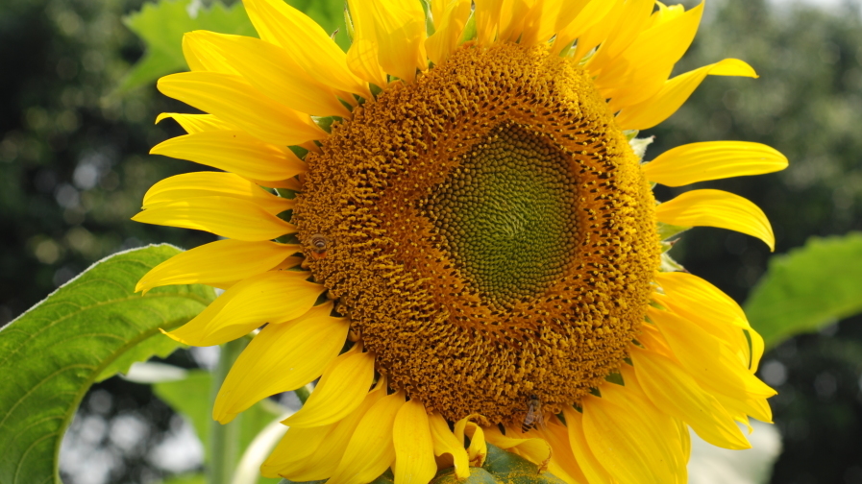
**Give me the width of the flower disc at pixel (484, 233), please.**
6 inches

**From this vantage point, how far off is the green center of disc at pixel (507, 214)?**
19 inches

